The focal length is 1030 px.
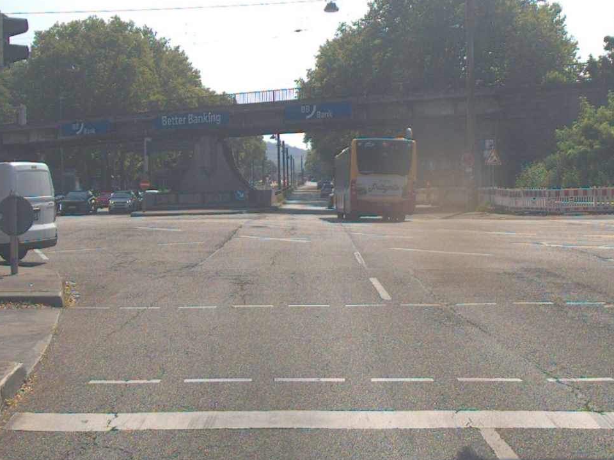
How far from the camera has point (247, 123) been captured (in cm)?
6920

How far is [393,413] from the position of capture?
6.92 metres

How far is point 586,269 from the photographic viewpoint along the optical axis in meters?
17.6

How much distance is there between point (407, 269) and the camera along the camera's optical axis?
59.0 feet

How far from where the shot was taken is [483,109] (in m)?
59.2

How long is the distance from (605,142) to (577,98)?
25.7 ft

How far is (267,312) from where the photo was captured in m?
12.4

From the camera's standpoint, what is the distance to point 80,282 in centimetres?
1647

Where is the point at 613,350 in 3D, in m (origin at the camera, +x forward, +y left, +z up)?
(9.39, -2.79, -1.04)

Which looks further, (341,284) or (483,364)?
(341,284)

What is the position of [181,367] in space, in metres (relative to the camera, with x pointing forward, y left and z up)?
(8.71, 1.05, -1.09)

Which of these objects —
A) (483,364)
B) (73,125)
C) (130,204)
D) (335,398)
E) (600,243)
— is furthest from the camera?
(73,125)

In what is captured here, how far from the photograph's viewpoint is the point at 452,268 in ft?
60.1

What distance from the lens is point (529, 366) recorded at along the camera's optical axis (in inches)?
343

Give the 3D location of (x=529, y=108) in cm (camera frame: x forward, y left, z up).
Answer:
(5645, -1228, 636)

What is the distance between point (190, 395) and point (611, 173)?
41330 millimetres

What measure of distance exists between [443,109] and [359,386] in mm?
54039

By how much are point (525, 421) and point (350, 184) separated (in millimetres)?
32395

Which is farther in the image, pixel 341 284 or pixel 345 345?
pixel 341 284

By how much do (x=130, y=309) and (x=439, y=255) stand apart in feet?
33.0

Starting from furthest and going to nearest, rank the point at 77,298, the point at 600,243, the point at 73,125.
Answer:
1. the point at 73,125
2. the point at 600,243
3. the point at 77,298

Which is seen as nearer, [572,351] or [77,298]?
[572,351]

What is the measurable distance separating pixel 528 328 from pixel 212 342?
3.40m
